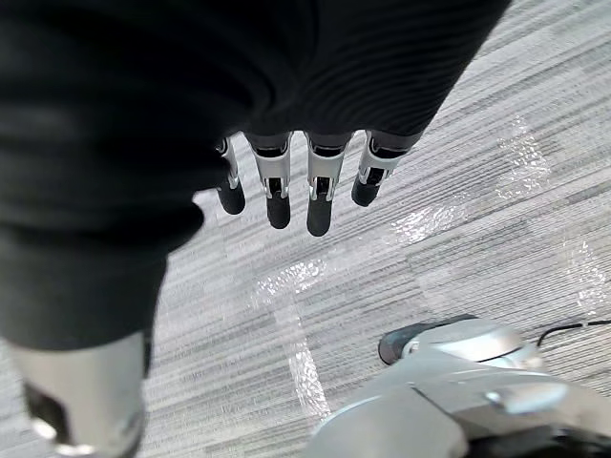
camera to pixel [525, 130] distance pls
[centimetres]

It's about 52.2cm away.

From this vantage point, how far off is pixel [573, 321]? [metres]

Roughly 0.467m.

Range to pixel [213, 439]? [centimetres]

Somewhere near 63.1cm.

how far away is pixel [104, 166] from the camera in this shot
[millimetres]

Pixel [104, 166] sits about 41mm away.

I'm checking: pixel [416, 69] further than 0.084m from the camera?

No.

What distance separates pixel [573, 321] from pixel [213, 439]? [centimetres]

It's about 72.1cm.

